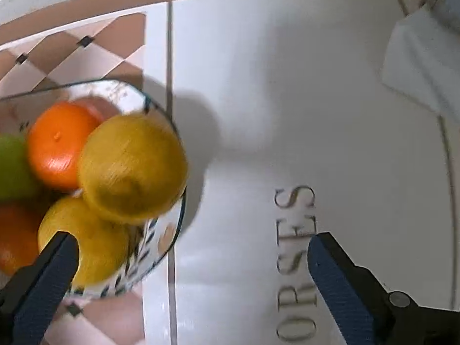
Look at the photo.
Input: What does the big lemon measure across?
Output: roughly 2.4 inches
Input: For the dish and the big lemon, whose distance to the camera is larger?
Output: the dish
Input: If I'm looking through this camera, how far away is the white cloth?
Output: roughly 7.3 inches
